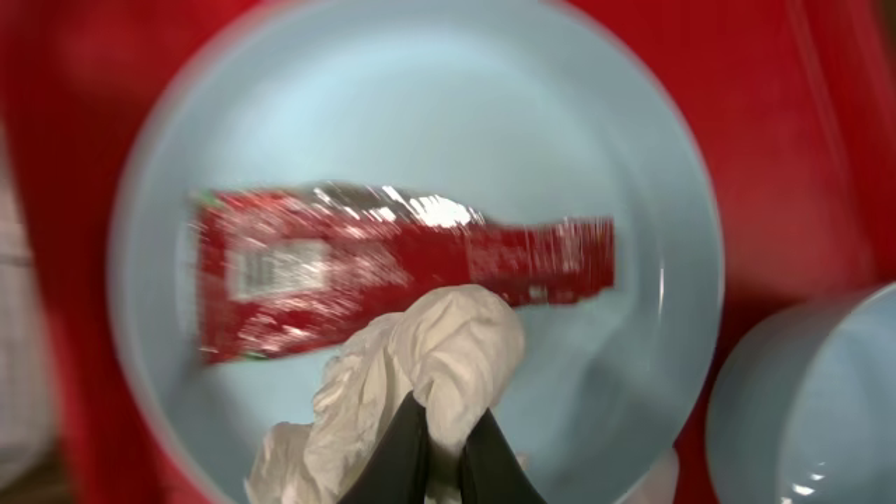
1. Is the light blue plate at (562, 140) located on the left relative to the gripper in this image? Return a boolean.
False
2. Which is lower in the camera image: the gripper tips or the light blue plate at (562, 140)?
In the camera image, the gripper tips appear lower than the light blue plate at (562, 140).
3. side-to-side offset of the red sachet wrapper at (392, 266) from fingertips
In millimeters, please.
Probably 17 mm left.
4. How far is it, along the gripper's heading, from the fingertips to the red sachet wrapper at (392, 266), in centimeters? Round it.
Roughly 6 cm.
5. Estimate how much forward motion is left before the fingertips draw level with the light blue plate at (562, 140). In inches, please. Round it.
Around 3 in forward.
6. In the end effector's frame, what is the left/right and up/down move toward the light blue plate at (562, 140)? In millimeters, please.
Move the gripper 39 mm right and 39 mm up.
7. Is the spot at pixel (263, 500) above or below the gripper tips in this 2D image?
In the 2D image, the spot at pixel (263, 500) is below the gripper tips.
